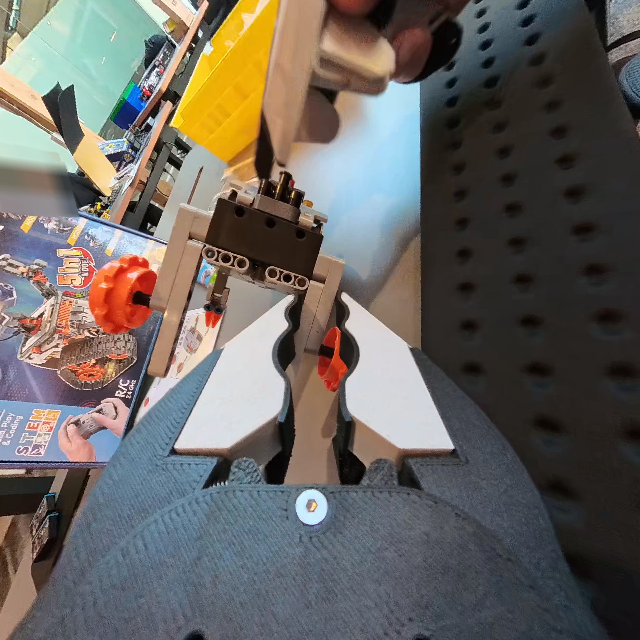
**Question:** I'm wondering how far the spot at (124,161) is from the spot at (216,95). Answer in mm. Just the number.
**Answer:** 2088

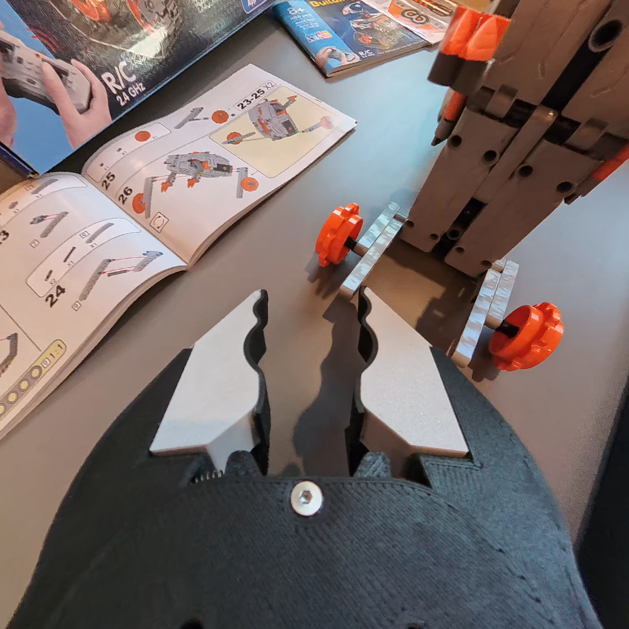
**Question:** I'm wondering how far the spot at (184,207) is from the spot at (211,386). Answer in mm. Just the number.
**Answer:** 150

